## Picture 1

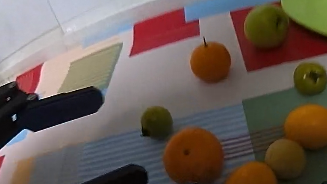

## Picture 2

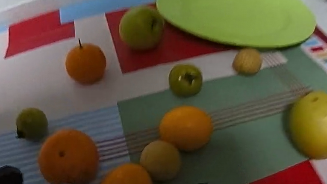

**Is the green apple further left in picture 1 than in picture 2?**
No

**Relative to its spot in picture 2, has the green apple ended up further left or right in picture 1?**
Right

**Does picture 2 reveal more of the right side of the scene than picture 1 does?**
Yes

